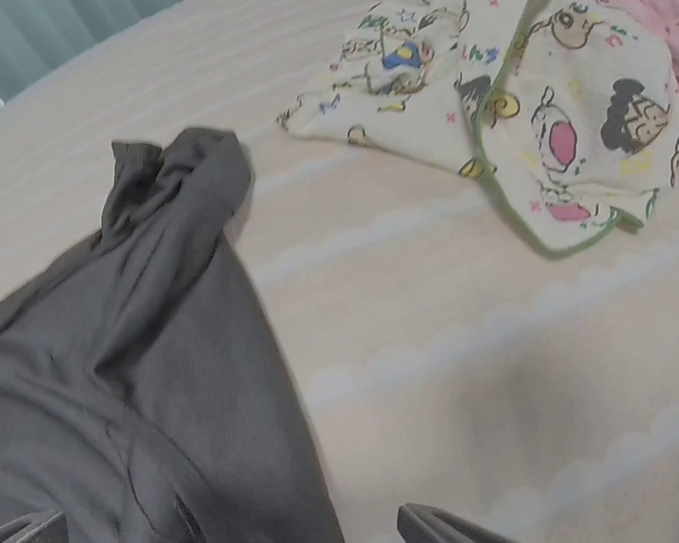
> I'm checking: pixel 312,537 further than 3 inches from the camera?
Yes.
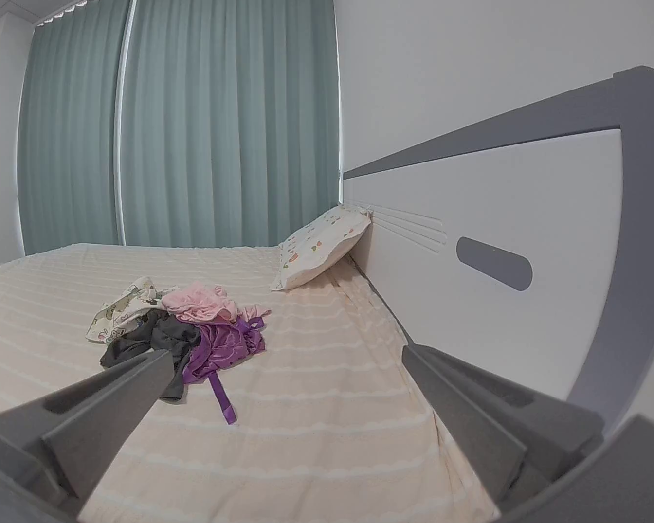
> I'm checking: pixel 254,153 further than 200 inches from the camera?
No.
